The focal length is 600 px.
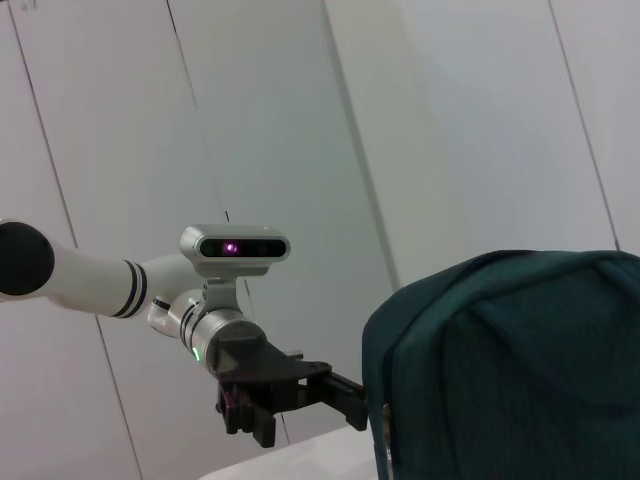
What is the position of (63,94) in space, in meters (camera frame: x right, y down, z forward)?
(-0.654, -0.366, 1.518)

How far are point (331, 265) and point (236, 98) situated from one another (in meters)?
0.49

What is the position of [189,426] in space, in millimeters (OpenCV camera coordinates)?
(-349, 470, 1551)

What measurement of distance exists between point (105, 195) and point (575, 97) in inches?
45.76

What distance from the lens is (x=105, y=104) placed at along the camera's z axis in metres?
1.52

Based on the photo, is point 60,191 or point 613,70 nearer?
point 613,70

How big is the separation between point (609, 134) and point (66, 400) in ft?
4.52

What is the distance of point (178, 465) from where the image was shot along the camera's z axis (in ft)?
5.09

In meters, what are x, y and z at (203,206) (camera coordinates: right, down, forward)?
(-0.314, -0.090, 1.543)

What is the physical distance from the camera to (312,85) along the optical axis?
1.55 meters

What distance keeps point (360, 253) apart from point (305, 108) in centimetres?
39.8

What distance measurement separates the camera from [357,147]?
5.013 feet

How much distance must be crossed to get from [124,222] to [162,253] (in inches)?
4.79

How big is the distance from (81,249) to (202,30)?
62.9 centimetres

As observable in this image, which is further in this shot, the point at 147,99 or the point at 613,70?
the point at 147,99

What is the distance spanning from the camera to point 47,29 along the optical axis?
1512mm

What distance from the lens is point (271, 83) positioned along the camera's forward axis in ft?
5.07

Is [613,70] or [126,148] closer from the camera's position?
[613,70]

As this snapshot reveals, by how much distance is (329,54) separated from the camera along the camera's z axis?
5.084ft

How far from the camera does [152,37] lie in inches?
60.15

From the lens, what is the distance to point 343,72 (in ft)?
4.87
